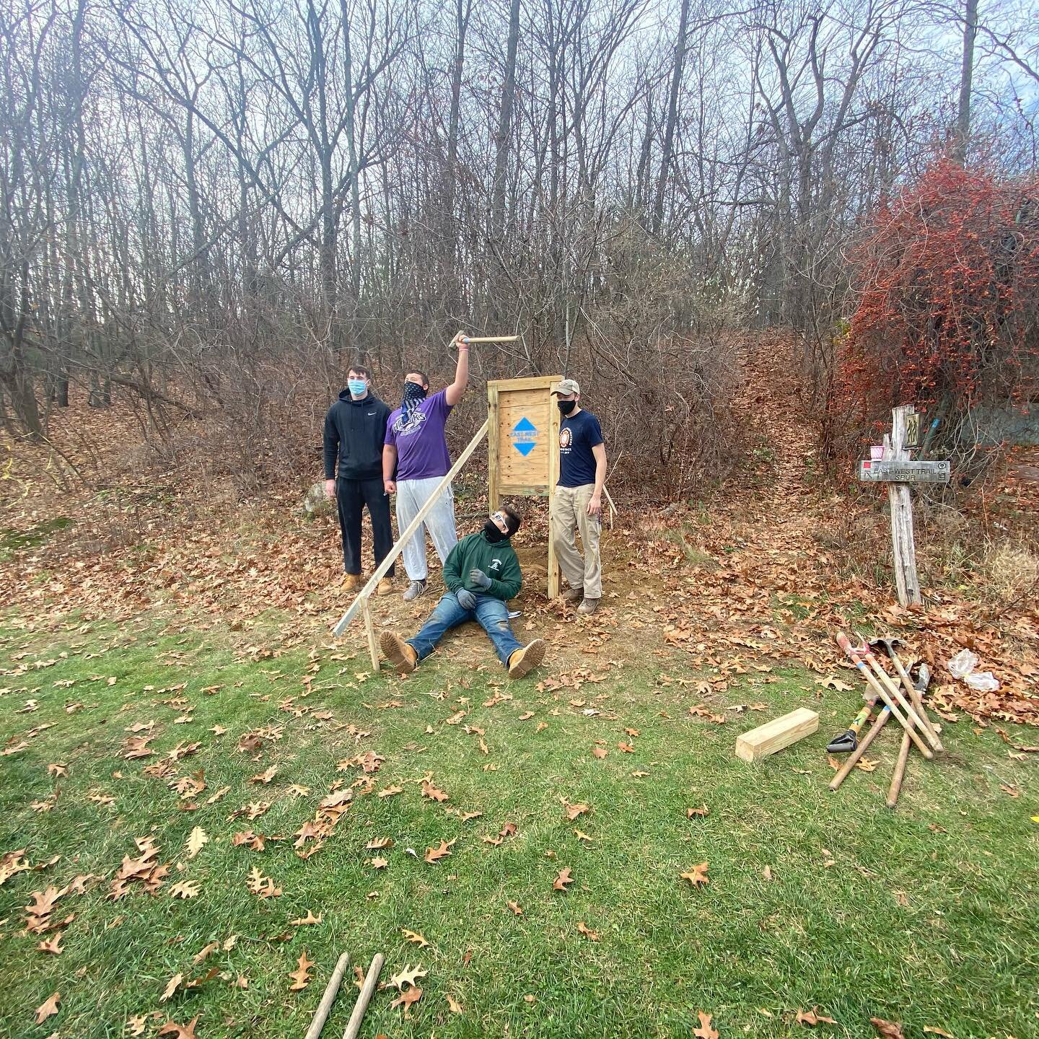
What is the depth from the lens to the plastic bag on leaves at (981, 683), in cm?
411.7
